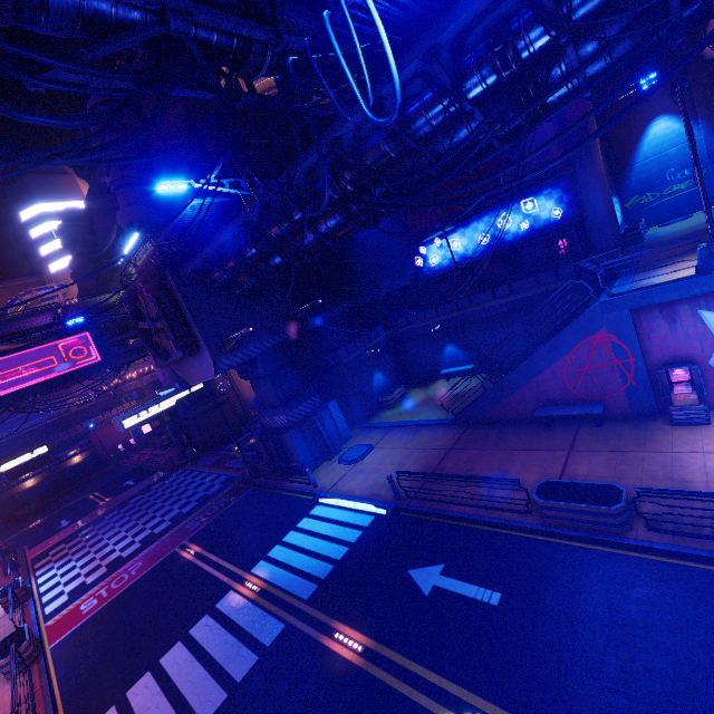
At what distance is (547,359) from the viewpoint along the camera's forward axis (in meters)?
14.5

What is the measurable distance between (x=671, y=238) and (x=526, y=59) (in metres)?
18.4

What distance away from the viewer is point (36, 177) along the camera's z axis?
49.2 metres

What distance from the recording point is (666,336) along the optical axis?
12086 millimetres

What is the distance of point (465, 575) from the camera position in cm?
1014

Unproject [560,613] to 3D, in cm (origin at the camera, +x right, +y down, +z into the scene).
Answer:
(467, 587, 819)

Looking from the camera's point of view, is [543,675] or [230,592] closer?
[543,675]

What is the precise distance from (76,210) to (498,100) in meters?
38.6

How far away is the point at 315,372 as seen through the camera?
24.3m

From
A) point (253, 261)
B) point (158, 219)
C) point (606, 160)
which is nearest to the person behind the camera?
point (253, 261)

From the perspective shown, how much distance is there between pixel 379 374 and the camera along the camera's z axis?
25.9 m

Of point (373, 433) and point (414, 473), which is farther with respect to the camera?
point (373, 433)

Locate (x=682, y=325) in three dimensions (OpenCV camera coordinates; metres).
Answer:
(10.68, -1.04, 11.73)

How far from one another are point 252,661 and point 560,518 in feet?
31.9

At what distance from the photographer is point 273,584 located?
1304 cm

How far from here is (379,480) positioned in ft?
54.1

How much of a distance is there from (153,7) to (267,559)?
16.6 meters

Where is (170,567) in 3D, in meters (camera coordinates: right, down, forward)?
(-8.96, 10.08, 17.11)

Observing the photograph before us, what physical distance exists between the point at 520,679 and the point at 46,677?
16.4m

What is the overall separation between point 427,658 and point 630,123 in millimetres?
32608

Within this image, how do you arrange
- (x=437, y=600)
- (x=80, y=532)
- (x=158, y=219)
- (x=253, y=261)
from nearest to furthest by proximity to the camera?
(x=437, y=600) < (x=253, y=261) < (x=158, y=219) < (x=80, y=532)

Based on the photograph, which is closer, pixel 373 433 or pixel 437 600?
pixel 437 600

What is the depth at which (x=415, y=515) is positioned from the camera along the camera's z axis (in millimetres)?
13422
